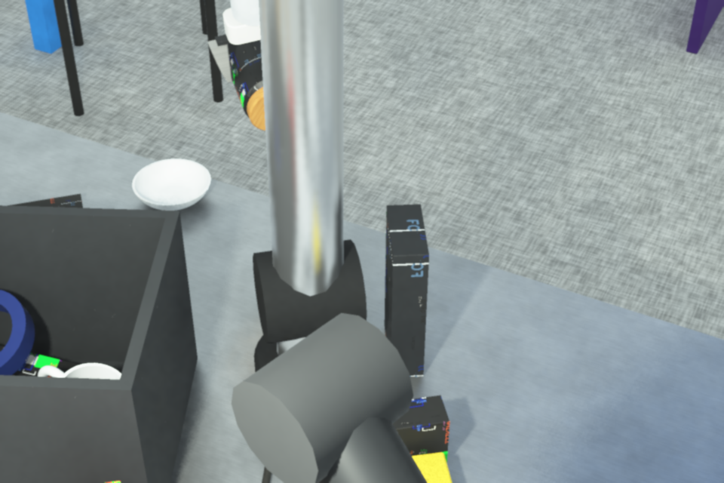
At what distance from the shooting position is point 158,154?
308.9cm

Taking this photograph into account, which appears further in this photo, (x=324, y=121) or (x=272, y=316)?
(x=272, y=316)

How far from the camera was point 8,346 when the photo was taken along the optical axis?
124.5cm

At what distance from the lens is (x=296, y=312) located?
124.9cm

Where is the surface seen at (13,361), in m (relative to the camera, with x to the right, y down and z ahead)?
(-0.366, 0.125, 1.244)

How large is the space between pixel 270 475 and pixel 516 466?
263 mm

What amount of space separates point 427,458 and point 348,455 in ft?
1.812

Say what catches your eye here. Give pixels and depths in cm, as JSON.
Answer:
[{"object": "bowl", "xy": [171, 184], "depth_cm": 165.4}]

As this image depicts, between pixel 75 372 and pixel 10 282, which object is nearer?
pixel 75 372

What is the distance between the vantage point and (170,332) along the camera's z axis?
1.229 m

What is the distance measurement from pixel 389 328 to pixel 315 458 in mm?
681

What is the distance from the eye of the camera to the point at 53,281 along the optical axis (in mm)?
1313

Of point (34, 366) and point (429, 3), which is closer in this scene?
point (34, 366)

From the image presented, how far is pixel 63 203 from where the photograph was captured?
158.1cm

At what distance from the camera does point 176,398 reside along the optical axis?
1.273 metres

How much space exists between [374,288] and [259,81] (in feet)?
0.975

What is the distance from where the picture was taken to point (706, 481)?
49.42 inches

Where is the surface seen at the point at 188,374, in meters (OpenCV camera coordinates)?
(-0.196, 0.150, 1.337)
